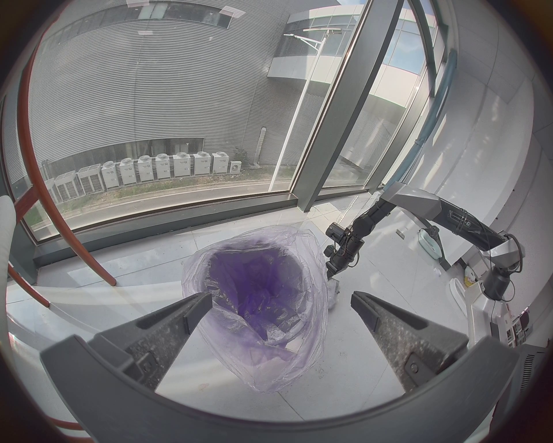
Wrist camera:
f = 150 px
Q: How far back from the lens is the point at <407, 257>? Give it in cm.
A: 102.3 centimetres
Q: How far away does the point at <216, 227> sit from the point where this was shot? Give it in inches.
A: 24.5 inches
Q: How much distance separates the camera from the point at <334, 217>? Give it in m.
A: 1.021 metres
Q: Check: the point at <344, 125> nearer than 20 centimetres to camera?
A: Nope
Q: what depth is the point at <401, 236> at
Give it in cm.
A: 126.0 centimetres
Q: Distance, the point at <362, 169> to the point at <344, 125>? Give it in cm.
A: 109.1 centimetres
